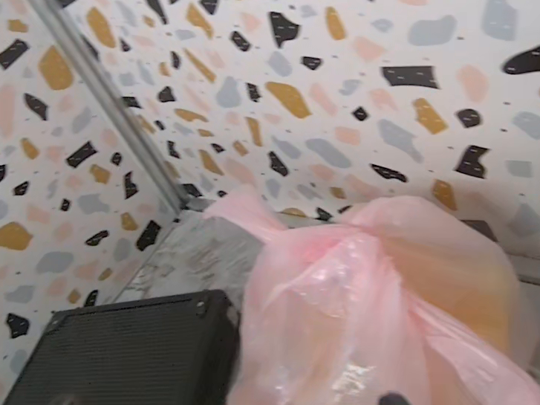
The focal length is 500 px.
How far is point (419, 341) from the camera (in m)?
0.334
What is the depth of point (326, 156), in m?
0.625
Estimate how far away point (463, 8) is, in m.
0.405
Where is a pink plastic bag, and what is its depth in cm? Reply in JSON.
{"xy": [382, 302], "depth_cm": 34.0}
